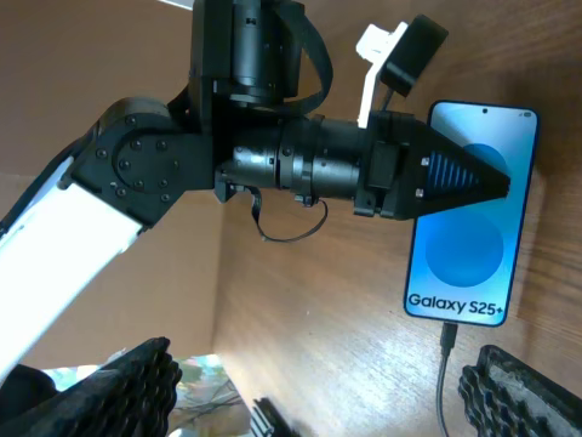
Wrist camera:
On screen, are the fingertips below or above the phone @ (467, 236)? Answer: below
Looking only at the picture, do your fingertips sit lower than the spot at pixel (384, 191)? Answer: yes
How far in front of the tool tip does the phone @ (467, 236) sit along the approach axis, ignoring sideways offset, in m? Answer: 0.178 m
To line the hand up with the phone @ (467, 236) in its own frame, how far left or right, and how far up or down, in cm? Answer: 10.0 cm to the right, 5.7 cm down
